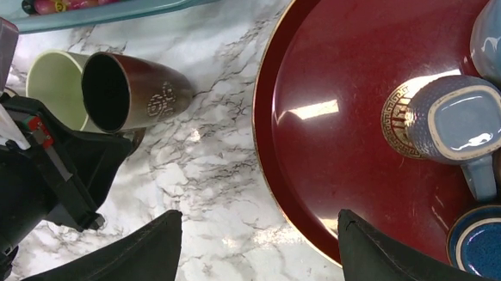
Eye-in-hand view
After mirroring the image horizontally, which of the two has the smaller x coordinate, the dark mug @ [131, 94] or the blue mug @ [456, 119]?
the blue mug
An arrow drawn on the photo from the dark mug @ [131, 94] to the blue mug @ [456, 119] points which way horizontally, left or right?
right
Which of the image's two halves, right or left, should you print if you want the part of the red plate @ [368, 29] in the print?
right
